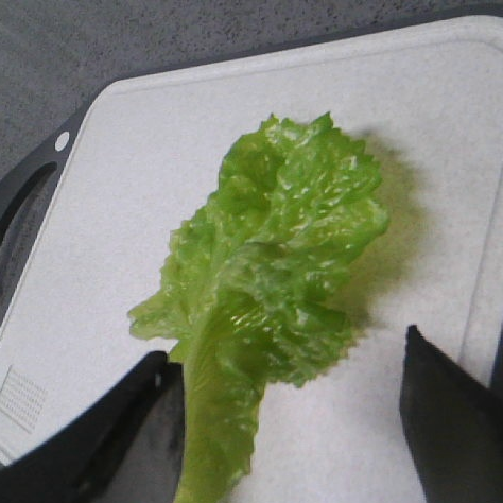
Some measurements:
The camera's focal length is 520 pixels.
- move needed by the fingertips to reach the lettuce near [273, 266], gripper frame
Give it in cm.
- Left by 0.5 centimetres, then up by 0.0 centimetres, then forward by 6.6 centimetres.
